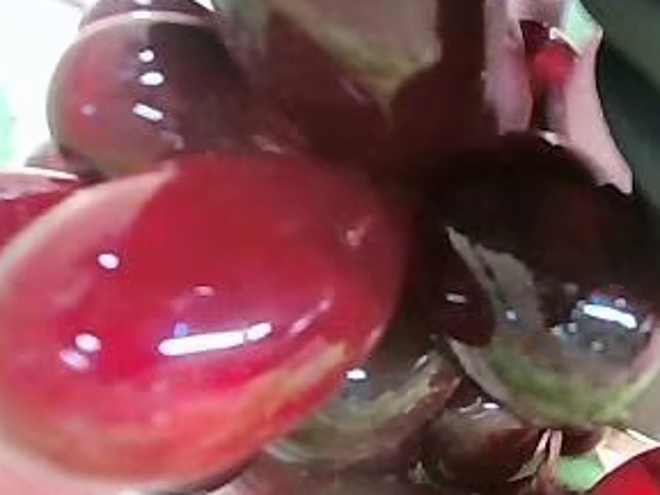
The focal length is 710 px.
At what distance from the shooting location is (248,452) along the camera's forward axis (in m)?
0.070

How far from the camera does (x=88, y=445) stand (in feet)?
0.212

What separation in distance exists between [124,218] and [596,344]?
0.045 metres

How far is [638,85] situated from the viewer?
6.1cm

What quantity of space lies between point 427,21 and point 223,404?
0.040 meters

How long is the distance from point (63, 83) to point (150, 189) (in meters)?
0.029

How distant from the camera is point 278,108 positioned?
0.277ft

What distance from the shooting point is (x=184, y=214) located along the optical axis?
71 mm

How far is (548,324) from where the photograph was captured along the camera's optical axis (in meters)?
0.069

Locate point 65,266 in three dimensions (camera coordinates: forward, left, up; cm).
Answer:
(6.8, 2.2, -0.2)

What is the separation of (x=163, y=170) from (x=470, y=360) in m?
0.036

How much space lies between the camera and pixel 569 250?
0.228 feet

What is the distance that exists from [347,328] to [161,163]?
2.7 cm

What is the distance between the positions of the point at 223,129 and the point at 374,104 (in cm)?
1.9

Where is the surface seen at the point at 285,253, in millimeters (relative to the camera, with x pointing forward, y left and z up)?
(71, 4, -1)

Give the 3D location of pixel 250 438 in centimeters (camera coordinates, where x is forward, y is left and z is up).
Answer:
(6.9, 0.7, -1.8)

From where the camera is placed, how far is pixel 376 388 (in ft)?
0.270

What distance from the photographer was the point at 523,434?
0.303 ft
